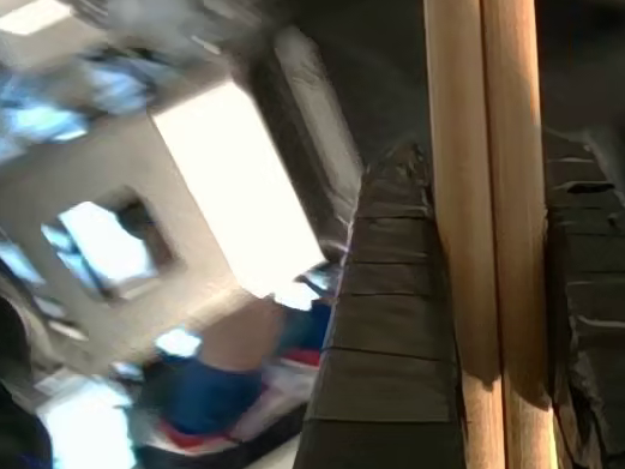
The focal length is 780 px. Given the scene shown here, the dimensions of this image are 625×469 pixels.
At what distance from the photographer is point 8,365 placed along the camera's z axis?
0.40 meters

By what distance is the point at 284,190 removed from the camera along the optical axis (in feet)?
1.56

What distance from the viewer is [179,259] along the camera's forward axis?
1.572 ft

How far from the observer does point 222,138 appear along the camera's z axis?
0.45 meters

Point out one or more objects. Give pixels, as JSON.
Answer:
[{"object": "chopsticks", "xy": [474, 0]}]

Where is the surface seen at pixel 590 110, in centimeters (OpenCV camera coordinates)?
(10.2, -4.5, 27.4)

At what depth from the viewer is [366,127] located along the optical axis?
453 mm

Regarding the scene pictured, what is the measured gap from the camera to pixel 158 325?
49.4 centimetres

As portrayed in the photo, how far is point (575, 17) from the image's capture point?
1.122ft

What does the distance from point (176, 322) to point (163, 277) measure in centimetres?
3.3

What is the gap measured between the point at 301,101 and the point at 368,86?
0.04 m

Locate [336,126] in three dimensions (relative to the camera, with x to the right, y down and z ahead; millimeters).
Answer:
(15, -64, 462)

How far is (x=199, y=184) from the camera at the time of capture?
46.1 cm
